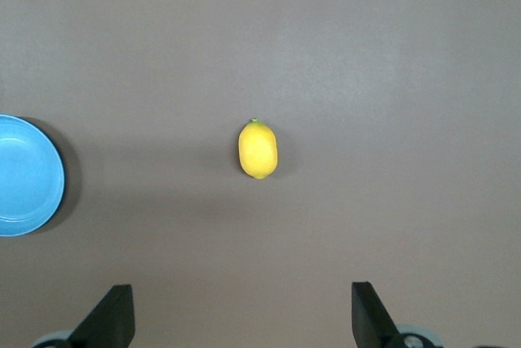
According to the wrist camera, the lemon located at 258,153 sits relative to the claw's center line at 1.4 cm up.
Ignoring sideways offset, the lemon located at 258,153 is ahead of the fingertips along the tool axis by 38.9 cm.
